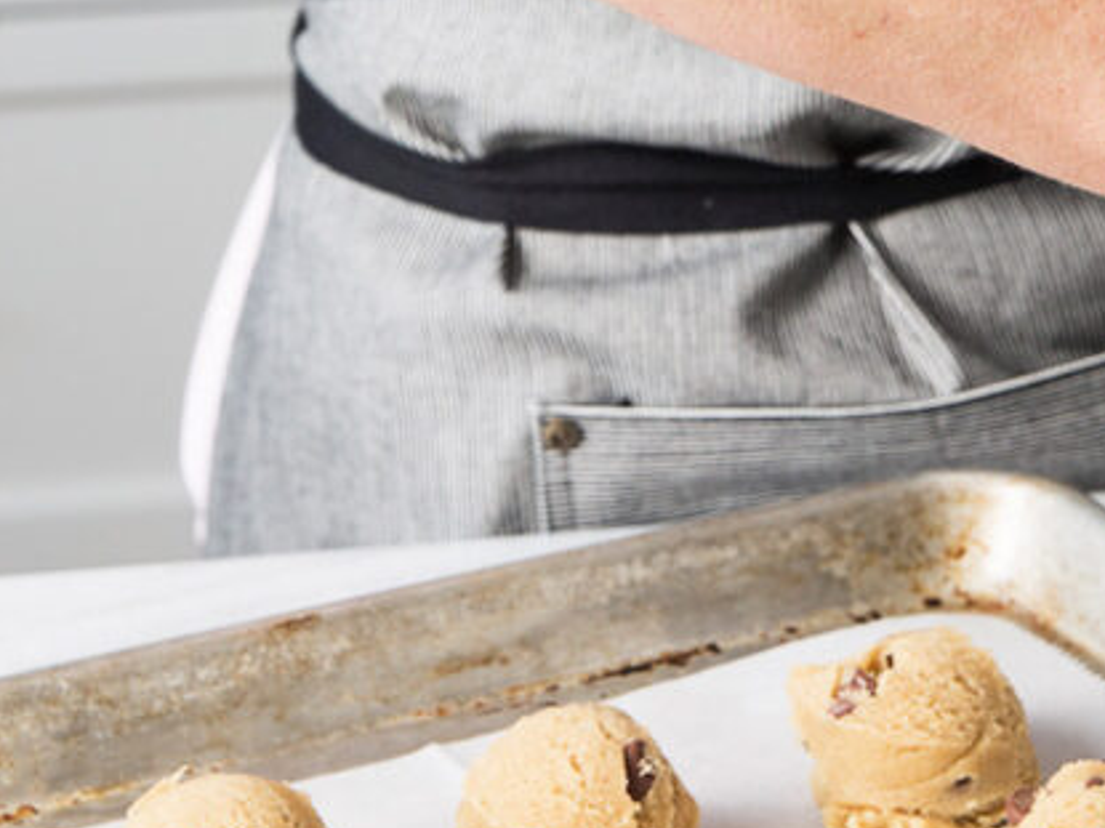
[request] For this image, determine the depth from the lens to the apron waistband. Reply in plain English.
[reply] It's roughly 105.5 cm from the lens.
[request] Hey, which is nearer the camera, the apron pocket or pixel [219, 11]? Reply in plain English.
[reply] Going with the apron pocket.
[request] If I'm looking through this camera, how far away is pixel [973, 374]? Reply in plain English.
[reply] That's 107.5 cm.
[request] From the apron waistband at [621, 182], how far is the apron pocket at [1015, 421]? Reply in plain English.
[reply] It's about 12.1 cm.
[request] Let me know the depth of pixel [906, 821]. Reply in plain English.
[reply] I'd estimate 93.5 cm.
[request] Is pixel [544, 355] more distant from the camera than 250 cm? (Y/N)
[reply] N.
